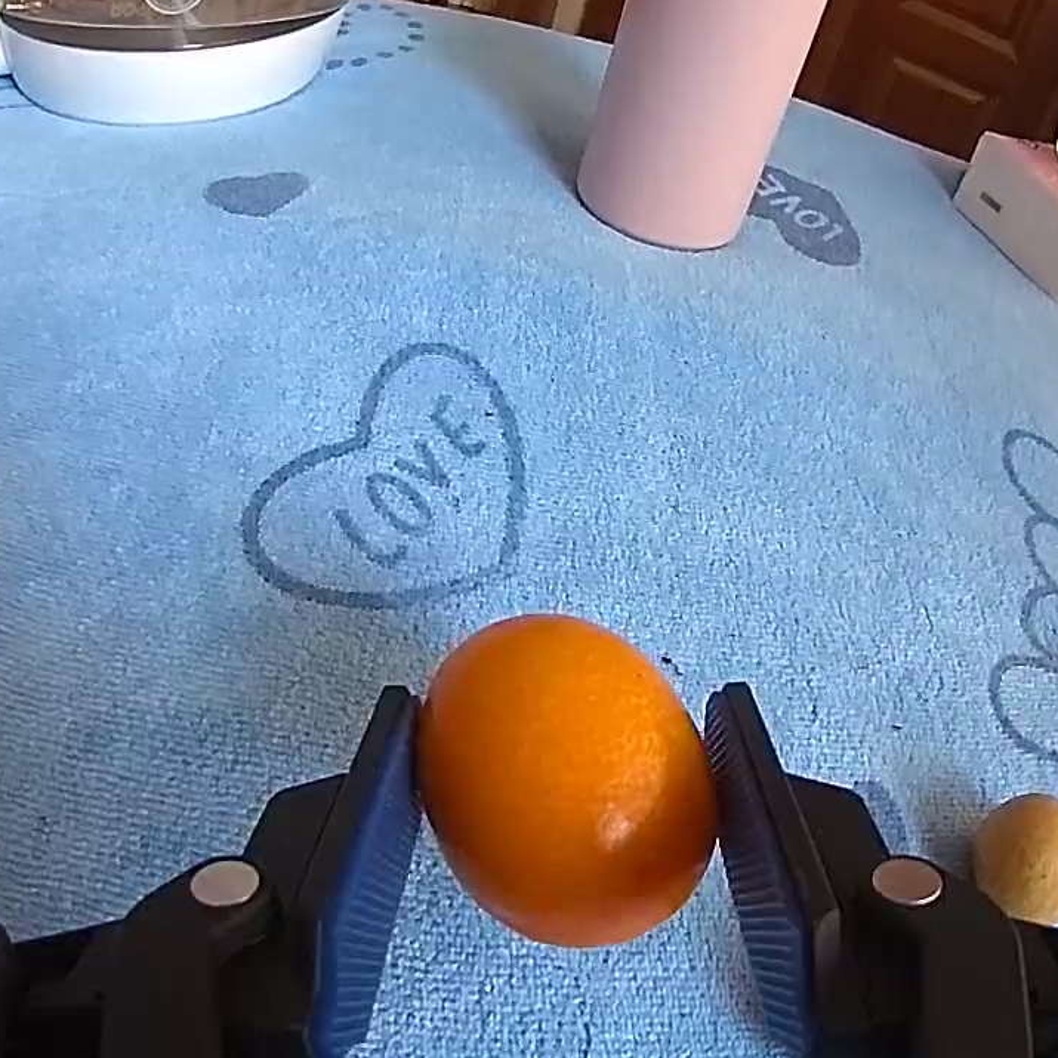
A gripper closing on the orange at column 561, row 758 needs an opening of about 3.4 cm.
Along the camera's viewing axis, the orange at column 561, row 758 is 10.0 cm out.
